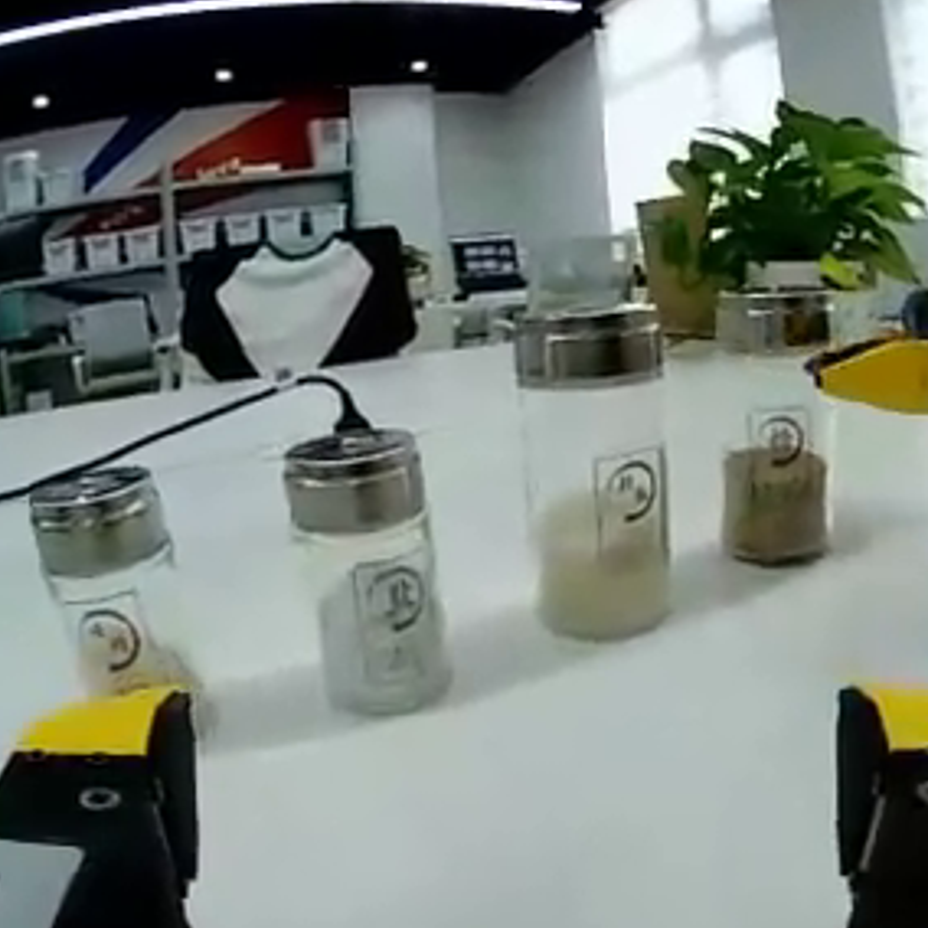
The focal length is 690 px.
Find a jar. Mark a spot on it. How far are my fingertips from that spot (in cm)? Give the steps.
Where the fingertips would meet: at (509, 661), depth ~ 12.4 cm
Jar: at (589, 367), depth ~ 23.6 cm
Forward = object depth - fingertip depth = 23.6 - 12.4 = 11.2 cm
Right of the fingertips ~ 2.6 cm
Down from the fingertips ~ -6.0 cm
Total distance = sqrt(forward**2 + right**2 + down**2) = sqrt(11.2**2 + 2.6**2 + (-6.0)**2) = 13.0 cm
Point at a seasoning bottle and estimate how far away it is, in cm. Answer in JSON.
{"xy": [779, 426], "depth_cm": 28.2}
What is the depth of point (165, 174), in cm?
446.1
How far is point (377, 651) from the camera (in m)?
0.207
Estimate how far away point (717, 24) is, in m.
3.143
